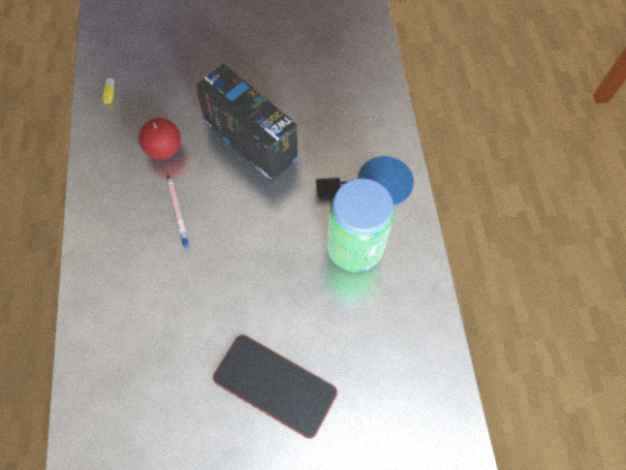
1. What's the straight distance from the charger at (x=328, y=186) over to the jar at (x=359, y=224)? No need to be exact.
~0.17 metres
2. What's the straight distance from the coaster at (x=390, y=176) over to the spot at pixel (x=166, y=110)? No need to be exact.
~0.38 metres
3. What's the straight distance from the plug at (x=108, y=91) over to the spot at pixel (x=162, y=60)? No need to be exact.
~0.11 metres
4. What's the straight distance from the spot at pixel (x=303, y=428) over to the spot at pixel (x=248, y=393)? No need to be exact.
~0.08 metres
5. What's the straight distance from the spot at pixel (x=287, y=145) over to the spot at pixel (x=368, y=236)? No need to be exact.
~0.21 metres
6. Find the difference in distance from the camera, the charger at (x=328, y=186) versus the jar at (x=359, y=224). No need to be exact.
~0.15 metres
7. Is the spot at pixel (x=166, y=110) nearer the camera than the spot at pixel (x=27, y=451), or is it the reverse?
The spot at pixel (x=166, y=110)
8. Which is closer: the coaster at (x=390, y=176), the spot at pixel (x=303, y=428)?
The spot at pixel (x=303, y=428)
